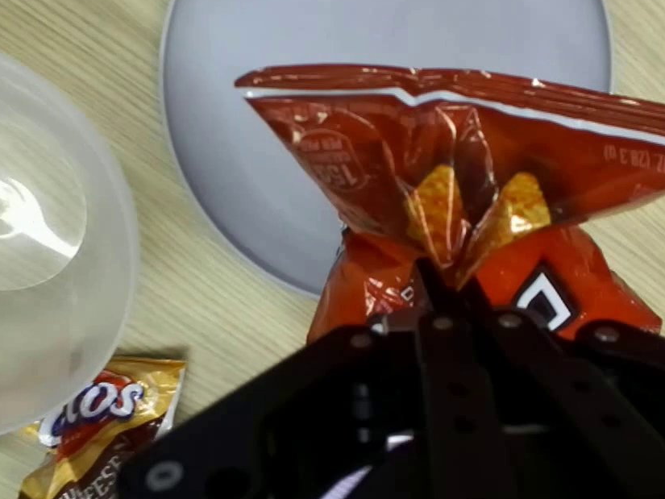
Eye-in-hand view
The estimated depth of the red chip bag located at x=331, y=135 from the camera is 151 millimetres.
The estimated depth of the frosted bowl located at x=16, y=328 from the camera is 364 millimetres.
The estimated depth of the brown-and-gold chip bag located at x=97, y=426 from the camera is 364 millimetres.
